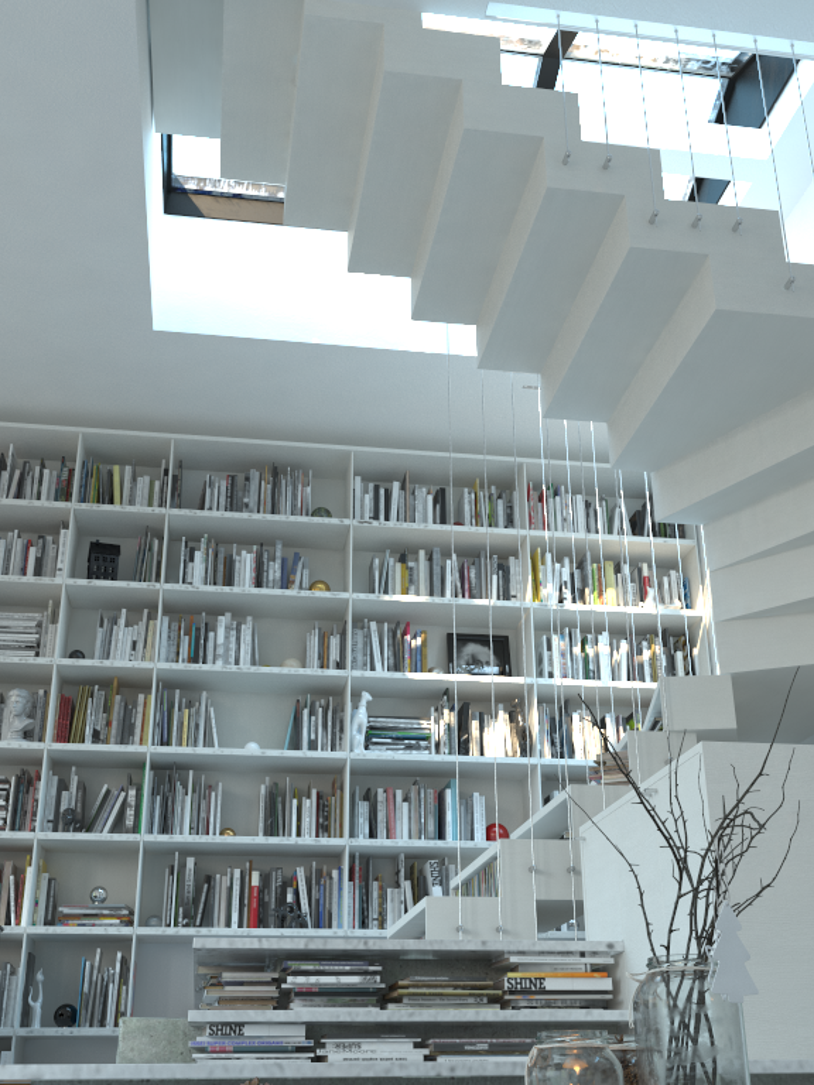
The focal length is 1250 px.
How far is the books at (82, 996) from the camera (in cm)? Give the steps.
Edge pixels: (86, 958), (76, 1026)
Physical size ≈ 27.3 cm
Apparent size = √((86 - 76)² + (1026 - 958)²) = 69 px
Depth = focal length · physical size / apparent size = 1250 · 27.3 / 69 = 494.6 cm
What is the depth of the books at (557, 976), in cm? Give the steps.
Edge pixels: (504, 977), (610, 977)
Physical size ≈ 28.0 cm
Apparent size = 610 - 504 = 106 px
Depth = focal length · physical size / apparent size = 1250 · 28.0 / 106 = 330.2 cm
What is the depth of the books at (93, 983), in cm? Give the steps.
Edge pixels: (97, 949), (87, 1026)
Physical size ≈ 30.7 cm
Apparent size = √((97 - 87)² + (1026 - 949)²) = 78 px
Depth = focal length · physical size / apparent size = 1250 · 30.7 / 78 = 492.0 cm
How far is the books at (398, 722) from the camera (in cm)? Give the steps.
Edge pixels: (367, 722), (429, 724)
Physical size ≈ 28.3 cm
Apparent size = √((429 - 367)² + (724 - 722)²) = 62 px
Depth = focal length · physical size / apparent size = 1250 · 28.3 / 62 = 570.6 cm
